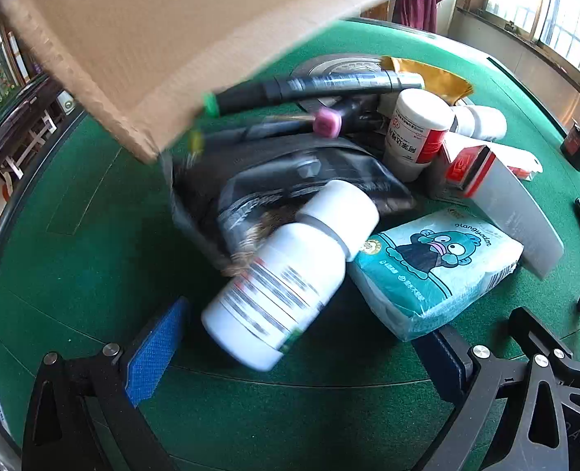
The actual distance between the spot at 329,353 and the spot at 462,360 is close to 5.9 cm.
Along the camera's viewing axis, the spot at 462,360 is 6.2 cm out.
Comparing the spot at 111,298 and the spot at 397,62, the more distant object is the spot at 397,62.
